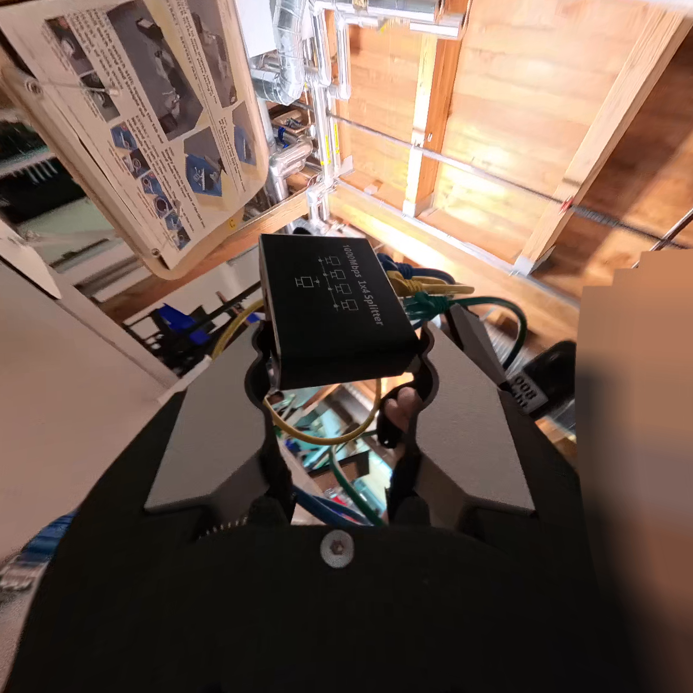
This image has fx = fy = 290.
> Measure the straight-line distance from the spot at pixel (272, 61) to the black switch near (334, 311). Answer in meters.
3.5
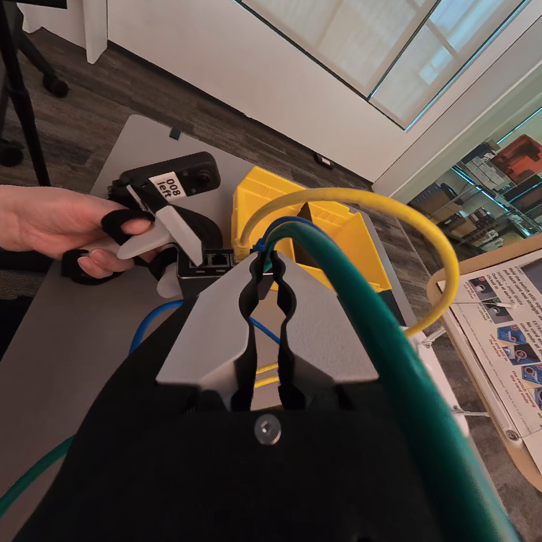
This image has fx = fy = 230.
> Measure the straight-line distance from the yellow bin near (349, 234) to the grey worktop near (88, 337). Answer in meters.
0.5
